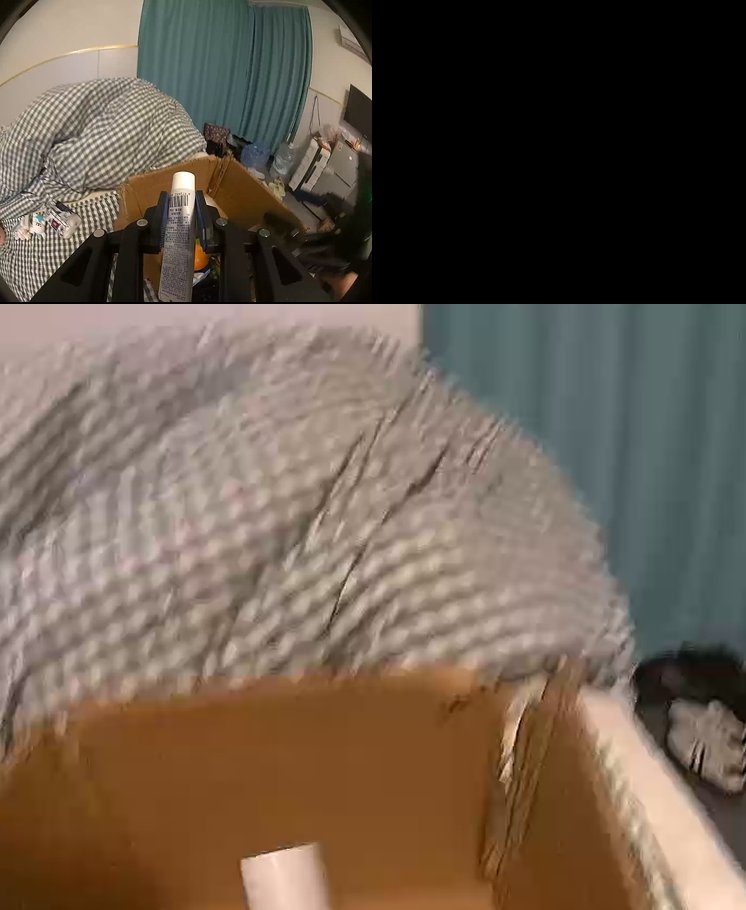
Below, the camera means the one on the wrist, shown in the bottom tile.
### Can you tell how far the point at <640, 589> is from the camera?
62.8 inches

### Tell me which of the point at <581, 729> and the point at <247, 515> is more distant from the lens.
The point at <247, 515>

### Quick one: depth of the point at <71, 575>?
17.4 inches

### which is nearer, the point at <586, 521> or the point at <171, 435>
The point at <171, 435>

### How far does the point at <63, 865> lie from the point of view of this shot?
11.6 inches

